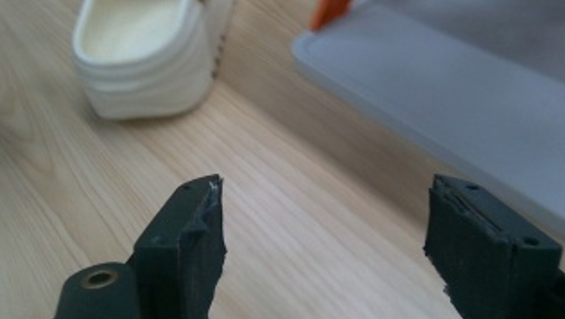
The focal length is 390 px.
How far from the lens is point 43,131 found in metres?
0.278

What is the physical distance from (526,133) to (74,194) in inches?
10.78

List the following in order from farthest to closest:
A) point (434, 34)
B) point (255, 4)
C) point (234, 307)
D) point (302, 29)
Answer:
point (255, 4) > point (302, 29) > point (434, 34) > point (234, 307)

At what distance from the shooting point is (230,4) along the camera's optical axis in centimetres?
35.6

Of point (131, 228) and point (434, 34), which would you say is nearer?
point (131, 228)

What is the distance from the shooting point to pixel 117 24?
0.972 feet

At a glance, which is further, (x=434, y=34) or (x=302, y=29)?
(x=302, y=29)

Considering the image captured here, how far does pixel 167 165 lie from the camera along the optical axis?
0.810ft

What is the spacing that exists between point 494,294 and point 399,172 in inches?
6.22

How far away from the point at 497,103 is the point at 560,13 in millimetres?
118

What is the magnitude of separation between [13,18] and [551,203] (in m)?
0.462

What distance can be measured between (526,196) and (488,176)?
0.068 feet

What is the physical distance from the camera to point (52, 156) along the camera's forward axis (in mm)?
261

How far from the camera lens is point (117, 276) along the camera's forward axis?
68 mm

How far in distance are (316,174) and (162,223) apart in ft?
0.528

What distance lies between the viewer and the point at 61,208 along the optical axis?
0.767 feet

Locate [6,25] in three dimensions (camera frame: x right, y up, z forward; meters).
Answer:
(-0.257, 0.124, 0.374)

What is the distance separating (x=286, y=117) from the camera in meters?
0.265

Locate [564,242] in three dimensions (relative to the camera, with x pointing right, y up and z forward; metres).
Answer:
(0.142, -0.042, 0.190)

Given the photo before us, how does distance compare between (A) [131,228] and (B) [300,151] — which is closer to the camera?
(A) [131,228]

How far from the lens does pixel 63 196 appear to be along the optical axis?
24.0 cm

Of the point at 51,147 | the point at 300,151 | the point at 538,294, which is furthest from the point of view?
the point at 51,147

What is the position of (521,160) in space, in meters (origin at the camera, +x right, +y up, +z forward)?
(0.134, -0.001, 0.215)
